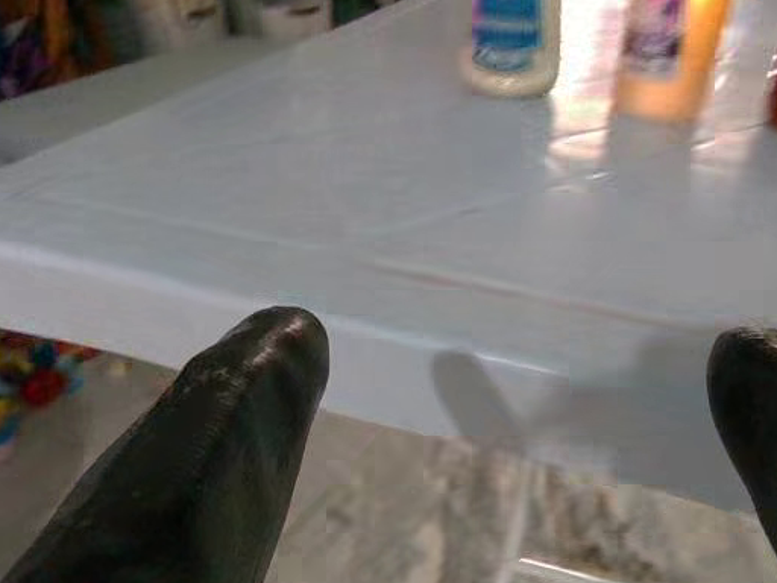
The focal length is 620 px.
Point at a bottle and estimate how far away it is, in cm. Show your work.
Pixel: (510, 59)
Opposite edges: (472, 23), (559, 23)
Apparent size = 559 - 472 = 87 px
Physical size: about 4.8 cm
Depth = focal length * physical size / apparent size = 620 * 4.8 / 87 = 34.2 cm
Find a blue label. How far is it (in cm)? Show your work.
Pixel: (507, 29)
Opposite edges: (475, 10), (541, 10)
Apparent size = 541 - 475 = 66 px
Physical size: about 3.5 cm
Depth = focal length * physical size / apparent size = 620 * 3.5 / 66 = 32.9 cm
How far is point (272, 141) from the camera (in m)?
0.297
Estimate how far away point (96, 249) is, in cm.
21.1
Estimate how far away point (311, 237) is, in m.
0.222
